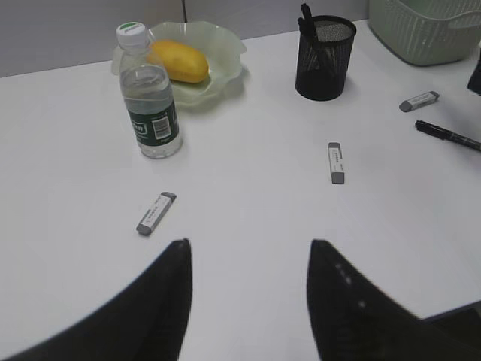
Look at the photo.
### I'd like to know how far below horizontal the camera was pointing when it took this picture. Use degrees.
49

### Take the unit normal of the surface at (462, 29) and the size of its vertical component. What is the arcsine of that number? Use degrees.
6

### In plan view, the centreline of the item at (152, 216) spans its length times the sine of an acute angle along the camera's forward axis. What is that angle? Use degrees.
68

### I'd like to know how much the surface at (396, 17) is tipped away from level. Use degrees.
84

